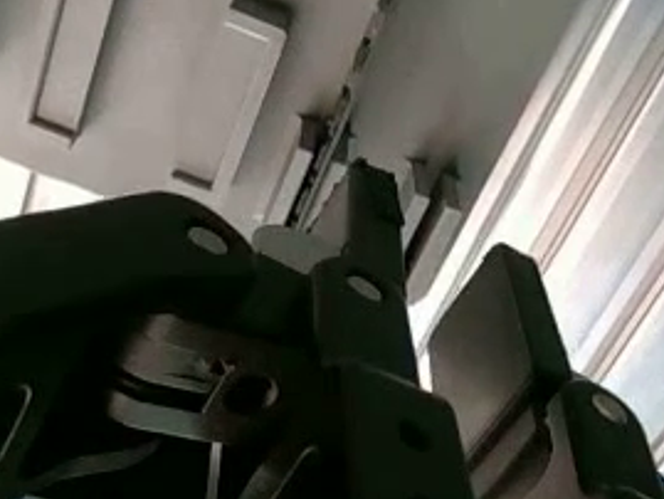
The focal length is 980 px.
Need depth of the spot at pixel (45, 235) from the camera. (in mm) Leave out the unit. 102
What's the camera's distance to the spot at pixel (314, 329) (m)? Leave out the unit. 0.110
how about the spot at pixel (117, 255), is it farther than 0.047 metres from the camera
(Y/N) Y
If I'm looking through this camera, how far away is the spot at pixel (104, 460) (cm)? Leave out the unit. 10.6
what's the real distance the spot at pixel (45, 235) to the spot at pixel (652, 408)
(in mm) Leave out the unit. 293
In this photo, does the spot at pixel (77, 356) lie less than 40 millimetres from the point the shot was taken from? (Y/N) N
